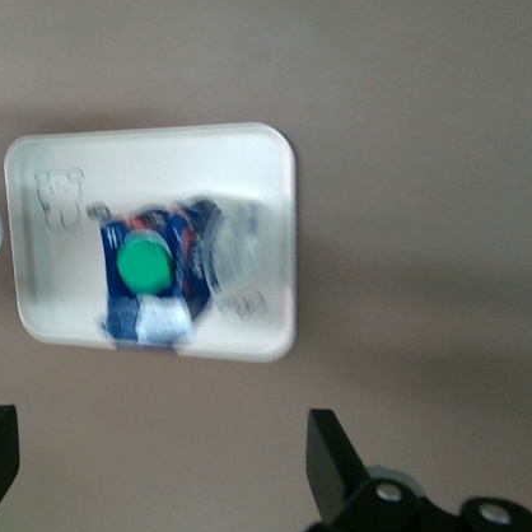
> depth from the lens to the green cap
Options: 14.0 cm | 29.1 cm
29.1 cm
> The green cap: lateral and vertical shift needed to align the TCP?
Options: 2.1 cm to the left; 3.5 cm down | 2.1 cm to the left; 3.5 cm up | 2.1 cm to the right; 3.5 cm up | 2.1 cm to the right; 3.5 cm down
2.1 cm to the left; 3.5 cm up
